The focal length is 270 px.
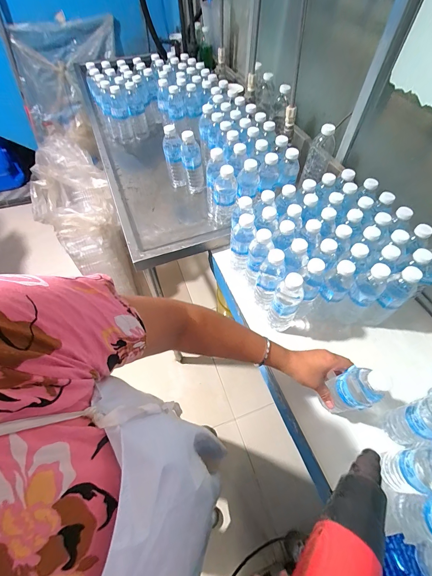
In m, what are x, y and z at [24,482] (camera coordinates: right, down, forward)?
(-0.109, 0.111, 0.154)

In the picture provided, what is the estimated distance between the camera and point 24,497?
5.96 inches

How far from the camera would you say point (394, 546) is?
0.424m

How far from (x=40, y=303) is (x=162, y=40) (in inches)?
69.90

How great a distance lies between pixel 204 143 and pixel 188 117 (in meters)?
0.171

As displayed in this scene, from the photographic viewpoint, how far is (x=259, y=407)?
1.307m

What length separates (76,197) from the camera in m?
1.529

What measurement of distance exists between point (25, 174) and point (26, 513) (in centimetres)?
285.4

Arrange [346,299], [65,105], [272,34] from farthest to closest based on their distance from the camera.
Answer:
[65,105] > [272,34] > [346,299]

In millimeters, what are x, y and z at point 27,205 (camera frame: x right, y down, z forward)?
(-1527, -670, 2191)

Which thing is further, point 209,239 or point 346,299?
point 209,239

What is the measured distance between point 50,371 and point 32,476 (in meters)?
0.059

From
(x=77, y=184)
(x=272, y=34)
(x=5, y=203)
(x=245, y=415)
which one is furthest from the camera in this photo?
(x=5, y=203)

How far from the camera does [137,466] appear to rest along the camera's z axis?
20.9cm

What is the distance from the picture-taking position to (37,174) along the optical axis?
51.58 inches

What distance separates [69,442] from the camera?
0.602 ft

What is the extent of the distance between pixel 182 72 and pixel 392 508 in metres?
1.364

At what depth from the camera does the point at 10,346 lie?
165mm

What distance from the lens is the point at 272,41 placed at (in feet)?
3.057

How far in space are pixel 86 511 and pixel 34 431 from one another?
0.204 feet

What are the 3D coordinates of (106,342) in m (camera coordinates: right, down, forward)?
(-0.099, 0.050, 0.245)

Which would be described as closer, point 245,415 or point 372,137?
point 372,137

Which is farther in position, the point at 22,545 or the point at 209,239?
the point at 209,239
